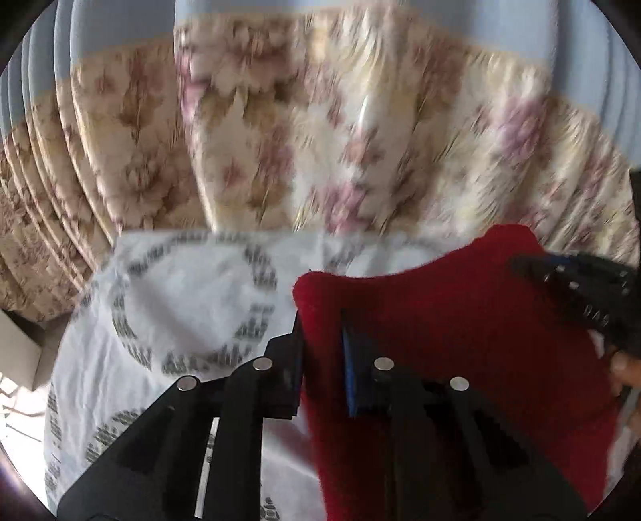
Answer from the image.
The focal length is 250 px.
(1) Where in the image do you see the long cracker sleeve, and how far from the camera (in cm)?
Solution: I don't see a long cracker sleeve.
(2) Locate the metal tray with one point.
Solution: This photo doesn't show any metal tray.
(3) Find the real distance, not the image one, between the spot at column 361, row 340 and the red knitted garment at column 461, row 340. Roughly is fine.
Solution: Close to 8 cm.
